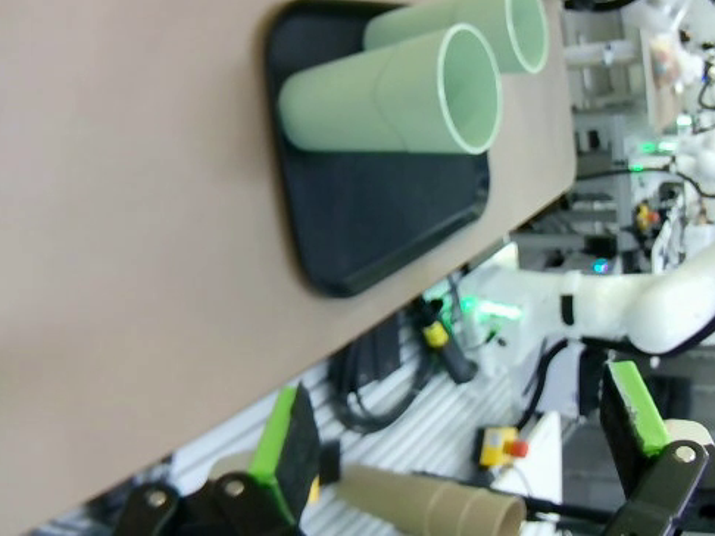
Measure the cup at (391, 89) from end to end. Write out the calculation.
True span ≈ 17.0 cm
Endpoints: (281, 89), (499, 89)
Span in the image = 499 - 281 = 218 px
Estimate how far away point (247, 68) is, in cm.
38.9
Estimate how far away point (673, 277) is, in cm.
77.1
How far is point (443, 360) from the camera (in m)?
0.829
